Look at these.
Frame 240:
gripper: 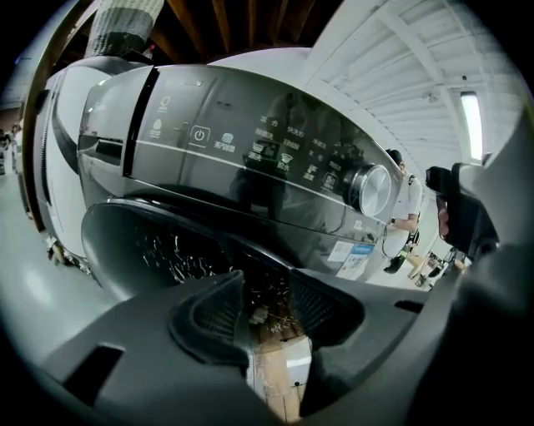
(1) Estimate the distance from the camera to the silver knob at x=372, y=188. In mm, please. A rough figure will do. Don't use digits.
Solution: one hundred seventeen millimetres
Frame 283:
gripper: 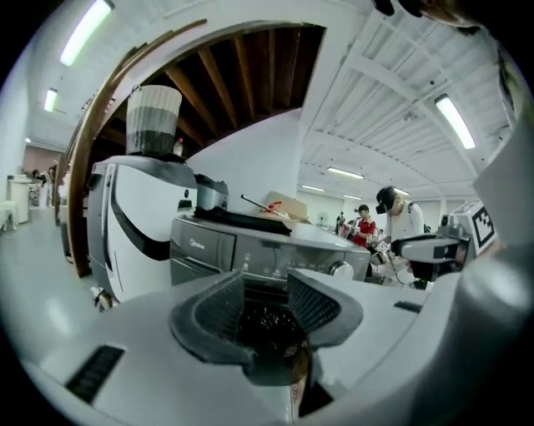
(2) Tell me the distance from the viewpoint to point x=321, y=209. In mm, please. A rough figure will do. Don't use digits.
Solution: four thousand eight hundred seventy millimetres
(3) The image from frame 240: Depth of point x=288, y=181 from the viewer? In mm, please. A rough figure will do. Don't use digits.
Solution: one hundred twenty-one millimetres
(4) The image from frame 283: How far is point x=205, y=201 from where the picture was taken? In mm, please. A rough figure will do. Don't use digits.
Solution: one thousand two hundred three millimetres
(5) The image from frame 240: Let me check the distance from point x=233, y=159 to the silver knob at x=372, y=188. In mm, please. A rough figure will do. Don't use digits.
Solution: one hundred fifty-two millimetres
